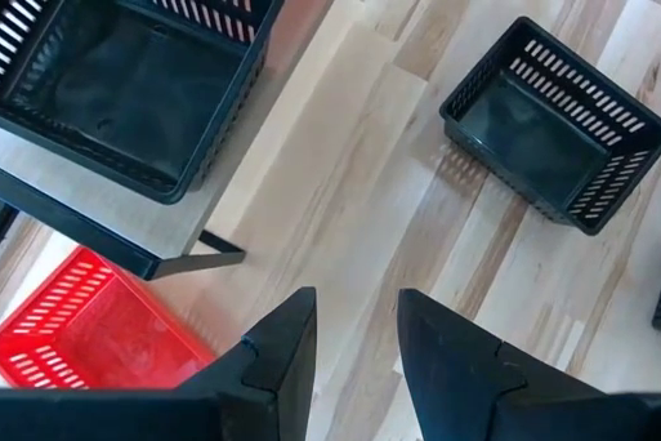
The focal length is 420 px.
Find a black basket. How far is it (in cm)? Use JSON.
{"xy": [543, 117], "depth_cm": 38.5}
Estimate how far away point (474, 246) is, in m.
0.37
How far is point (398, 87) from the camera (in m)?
0.39
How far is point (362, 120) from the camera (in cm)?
38.8
